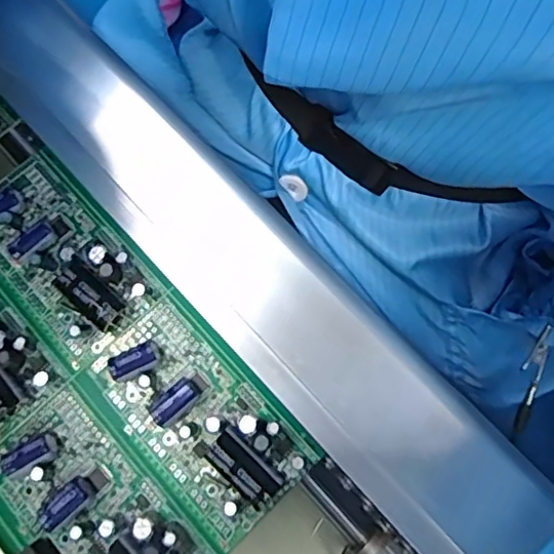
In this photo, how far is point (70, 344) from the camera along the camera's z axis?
0.227 meters

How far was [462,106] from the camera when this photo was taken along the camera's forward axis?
244 mm

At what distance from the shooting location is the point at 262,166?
36.5 centimetres

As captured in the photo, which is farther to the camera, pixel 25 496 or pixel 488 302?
pixel 488 302

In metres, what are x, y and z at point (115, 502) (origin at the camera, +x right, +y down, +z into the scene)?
(-0.056, 0.077, 0.216)

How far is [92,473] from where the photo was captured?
8.56 inches

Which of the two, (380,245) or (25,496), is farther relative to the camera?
(380,245)

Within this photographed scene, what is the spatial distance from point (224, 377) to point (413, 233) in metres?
0.172

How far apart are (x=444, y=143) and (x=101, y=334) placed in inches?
6.63

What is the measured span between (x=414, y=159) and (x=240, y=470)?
0.162 metres

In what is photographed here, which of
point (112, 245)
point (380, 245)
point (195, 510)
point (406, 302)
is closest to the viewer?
point (195, 510)

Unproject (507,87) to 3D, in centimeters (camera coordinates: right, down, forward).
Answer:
(8.8, -7.2, 22.0)

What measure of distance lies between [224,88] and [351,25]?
14.2 cm

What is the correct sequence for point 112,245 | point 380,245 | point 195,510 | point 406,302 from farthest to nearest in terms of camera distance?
point 406,302 → point 380,245 → point 112,245 → point 195,510

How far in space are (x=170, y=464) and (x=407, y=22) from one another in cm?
18.8

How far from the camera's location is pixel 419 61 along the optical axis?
239mm

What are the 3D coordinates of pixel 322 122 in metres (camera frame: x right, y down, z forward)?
(0.025, -0.083, 0.312)

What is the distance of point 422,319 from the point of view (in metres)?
0.396

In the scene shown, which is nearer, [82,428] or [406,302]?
[82,428]

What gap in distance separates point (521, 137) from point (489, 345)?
0.199m

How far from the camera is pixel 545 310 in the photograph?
14.82 inches

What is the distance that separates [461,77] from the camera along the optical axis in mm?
233

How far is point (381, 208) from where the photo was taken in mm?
344
